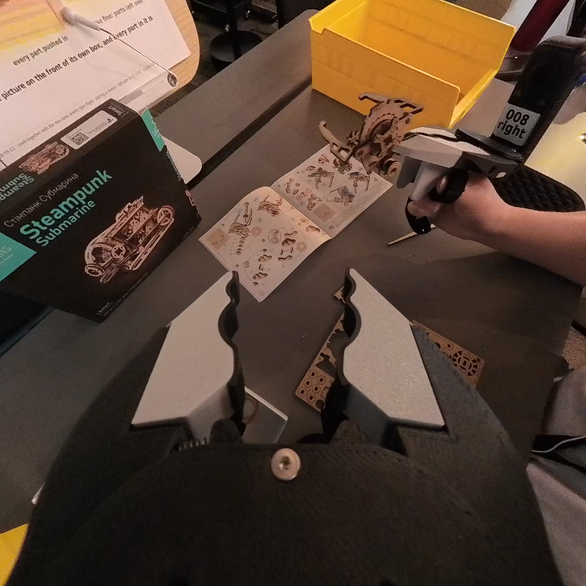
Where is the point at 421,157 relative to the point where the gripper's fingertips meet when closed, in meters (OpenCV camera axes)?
(0.119, -0.111, 0.074)

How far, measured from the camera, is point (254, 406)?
0.292 metres

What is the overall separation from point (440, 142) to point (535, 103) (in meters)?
0.118

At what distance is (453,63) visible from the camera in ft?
1.582

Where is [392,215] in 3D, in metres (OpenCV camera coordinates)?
(0.161, -0.126, 0.396)

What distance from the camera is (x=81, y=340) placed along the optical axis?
0.317m

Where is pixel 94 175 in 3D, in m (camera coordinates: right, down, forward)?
(-0.177, -0.105, 0.219)

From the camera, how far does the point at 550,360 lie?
31.6 cm

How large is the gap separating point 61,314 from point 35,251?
15.8 centimetres

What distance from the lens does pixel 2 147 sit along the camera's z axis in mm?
223

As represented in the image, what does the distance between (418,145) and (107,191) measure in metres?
0.294

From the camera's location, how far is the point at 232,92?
0.501m

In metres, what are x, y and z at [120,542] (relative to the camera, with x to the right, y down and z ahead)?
(-0.029, 0.041, 0.041)

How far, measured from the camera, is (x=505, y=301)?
34.5 cm

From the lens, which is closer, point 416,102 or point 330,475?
point 330,475

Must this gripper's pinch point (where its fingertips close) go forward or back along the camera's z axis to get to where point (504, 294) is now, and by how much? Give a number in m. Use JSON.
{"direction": "forward", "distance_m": 0.196}

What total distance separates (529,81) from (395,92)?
224mm

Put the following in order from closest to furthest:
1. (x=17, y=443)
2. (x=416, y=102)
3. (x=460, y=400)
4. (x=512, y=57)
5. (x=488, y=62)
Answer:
(x=460, y=400) → (x=17, y=443) → (x=416, y=102) → (x=488, y=62) → (x=512, y=57)

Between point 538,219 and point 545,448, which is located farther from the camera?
point 538,219

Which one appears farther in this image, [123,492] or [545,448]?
[545,448]

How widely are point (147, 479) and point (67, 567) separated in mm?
14

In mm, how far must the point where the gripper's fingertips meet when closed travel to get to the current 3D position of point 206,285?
230

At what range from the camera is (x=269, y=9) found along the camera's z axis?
196.0 cm

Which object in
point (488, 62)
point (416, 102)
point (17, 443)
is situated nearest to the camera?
point (17, 443)

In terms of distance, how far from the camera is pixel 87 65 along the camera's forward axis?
24.5 centimetres

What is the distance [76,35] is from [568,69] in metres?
0.451

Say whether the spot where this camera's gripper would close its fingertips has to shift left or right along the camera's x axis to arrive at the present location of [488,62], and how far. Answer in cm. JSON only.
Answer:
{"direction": "right", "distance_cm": 36.2}
